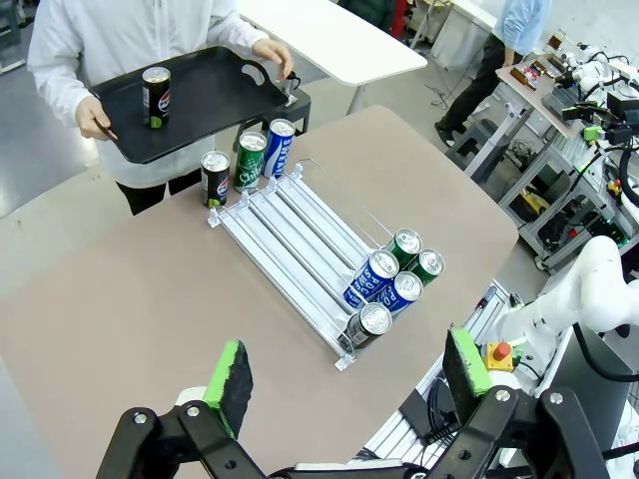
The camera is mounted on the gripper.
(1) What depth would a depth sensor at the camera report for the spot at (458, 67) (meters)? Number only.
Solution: 3.48
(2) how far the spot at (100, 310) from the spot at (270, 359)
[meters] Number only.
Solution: 0.31
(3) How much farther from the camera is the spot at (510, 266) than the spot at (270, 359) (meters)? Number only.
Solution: 1.64
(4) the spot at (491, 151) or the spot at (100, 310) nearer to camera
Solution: spot at (100, 310)
